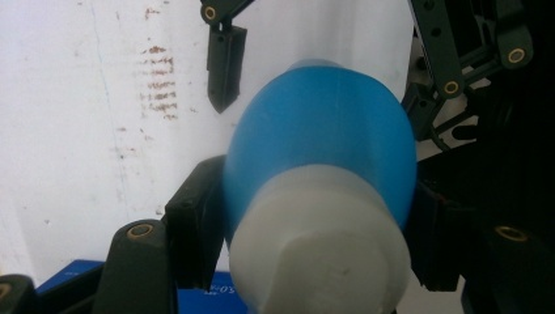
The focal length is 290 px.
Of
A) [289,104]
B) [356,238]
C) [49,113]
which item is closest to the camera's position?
[356,238]

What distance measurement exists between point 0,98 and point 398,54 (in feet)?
1.350

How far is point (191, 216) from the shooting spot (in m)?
0.072

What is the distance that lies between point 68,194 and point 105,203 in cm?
4.5

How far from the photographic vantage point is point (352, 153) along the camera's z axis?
7.7 cm

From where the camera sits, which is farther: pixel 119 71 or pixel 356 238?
pixel 119 71

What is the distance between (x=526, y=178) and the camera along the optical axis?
0.451 m

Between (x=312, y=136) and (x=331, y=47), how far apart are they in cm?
21.6

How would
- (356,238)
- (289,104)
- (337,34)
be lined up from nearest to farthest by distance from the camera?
(356,238)
(289,104)
(337,34)

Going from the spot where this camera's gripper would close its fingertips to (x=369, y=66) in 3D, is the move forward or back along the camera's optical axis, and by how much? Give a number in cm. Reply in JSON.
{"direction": "forward", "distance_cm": 15.4}

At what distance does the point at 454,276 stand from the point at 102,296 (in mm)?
85

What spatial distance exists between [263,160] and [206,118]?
23.0 cm

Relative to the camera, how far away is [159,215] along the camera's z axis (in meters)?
0.335

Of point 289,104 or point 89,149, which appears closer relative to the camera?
point 289,104

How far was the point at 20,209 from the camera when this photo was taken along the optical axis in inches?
13.58

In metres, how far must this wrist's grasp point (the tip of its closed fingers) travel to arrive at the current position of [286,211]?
0.055

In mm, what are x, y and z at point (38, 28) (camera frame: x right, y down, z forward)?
(-236, -128, 278)

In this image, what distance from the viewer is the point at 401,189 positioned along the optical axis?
83 millimetres

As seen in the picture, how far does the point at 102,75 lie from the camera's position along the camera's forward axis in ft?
0.946

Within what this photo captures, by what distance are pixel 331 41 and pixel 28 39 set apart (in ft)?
0.985

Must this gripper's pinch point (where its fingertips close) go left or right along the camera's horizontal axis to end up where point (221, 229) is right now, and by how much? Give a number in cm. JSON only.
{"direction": "left", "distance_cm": 2.8}

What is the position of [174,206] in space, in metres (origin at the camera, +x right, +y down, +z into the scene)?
(-0.026, 0.012, 0.073)

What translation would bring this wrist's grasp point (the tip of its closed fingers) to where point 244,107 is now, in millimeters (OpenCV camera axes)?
(-44, -58, 174)

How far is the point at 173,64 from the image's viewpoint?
11.02 inches

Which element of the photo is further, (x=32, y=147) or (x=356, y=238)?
(x=32, y=147)

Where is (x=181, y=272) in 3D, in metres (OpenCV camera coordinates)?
(-0.026, 0.031, 0.077)

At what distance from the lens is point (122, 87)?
0.953 feet
